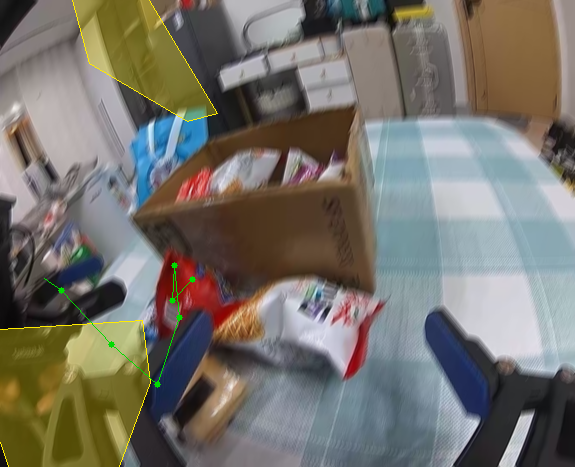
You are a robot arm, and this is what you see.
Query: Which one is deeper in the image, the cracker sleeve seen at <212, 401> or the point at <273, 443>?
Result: The cracker sleeve seen at <212, 401>.
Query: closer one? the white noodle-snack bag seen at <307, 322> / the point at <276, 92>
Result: The white noodle-snack bag seen at <307, 322>.
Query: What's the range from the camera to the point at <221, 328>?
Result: 6.0 inches.
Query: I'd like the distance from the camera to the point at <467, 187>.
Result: 10.5 inches.
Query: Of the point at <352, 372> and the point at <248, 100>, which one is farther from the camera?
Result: The point at <248, 100>.
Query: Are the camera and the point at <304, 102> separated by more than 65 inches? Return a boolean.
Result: True
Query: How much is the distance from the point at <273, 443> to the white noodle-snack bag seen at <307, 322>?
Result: 3.9 inches.
